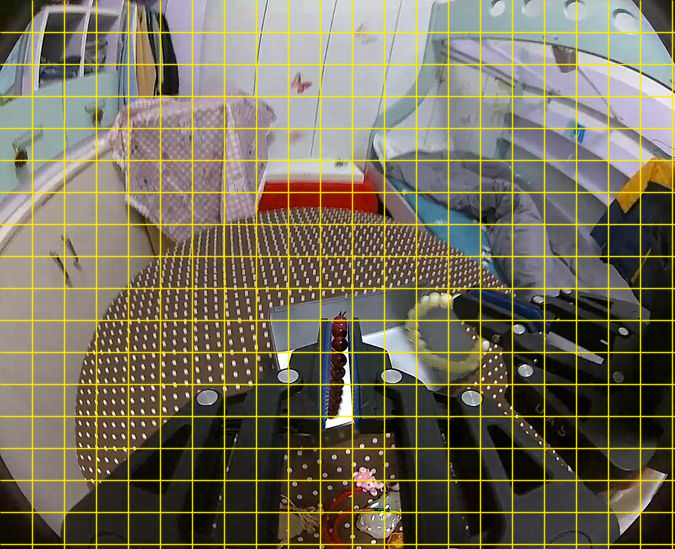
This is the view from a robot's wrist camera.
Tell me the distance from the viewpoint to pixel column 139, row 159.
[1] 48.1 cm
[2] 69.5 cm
2
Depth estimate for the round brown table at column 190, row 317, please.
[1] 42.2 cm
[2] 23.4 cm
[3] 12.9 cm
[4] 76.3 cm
2
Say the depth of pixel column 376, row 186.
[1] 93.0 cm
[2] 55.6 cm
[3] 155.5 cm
3
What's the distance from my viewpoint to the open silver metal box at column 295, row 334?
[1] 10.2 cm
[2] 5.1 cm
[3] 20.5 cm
3
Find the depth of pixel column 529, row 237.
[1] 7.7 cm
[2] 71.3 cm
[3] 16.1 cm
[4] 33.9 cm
2
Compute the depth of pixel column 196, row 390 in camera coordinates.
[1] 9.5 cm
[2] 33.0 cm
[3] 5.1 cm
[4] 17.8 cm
4
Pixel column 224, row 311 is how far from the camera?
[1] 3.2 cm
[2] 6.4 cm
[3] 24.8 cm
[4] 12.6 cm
3
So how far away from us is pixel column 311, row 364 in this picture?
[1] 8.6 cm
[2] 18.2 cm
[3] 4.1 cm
1
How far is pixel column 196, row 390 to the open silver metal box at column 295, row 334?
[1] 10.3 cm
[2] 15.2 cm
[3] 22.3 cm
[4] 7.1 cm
1
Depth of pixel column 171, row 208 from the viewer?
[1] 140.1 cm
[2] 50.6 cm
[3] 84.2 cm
3
